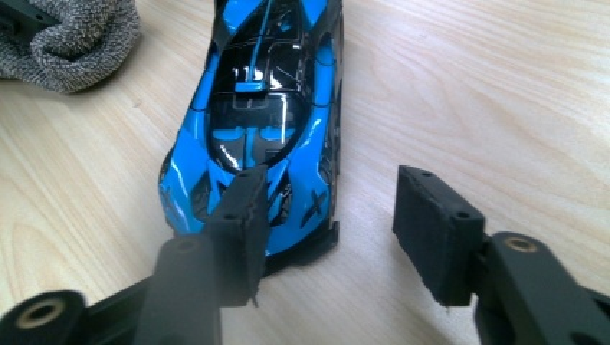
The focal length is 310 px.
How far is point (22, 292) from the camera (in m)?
0.131
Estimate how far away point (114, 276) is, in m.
0.128
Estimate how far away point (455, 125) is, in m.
0.137
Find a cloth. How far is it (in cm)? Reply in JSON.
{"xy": [76, 51], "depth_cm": 16.6}
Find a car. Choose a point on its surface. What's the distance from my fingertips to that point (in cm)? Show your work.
Where the fingertips would meet: at (329, 190), depth ≈ 11.2 cm
Car: at (263, 117), depth ≈ 12.2 cm
Ahead = object depth - fingertip depth = 12.2 - 11.2 = 1.0 cm
Right of the fingertips ≈ -2.5 cm
Down from the fingertips ≈ -2.8 cm
Straight-line distance = sqrt(ahead^2 + right^2 + down^2) = sqrt(1.0^2 + (-2.5)^2 + (-2.8)^2) = 3.9 cm
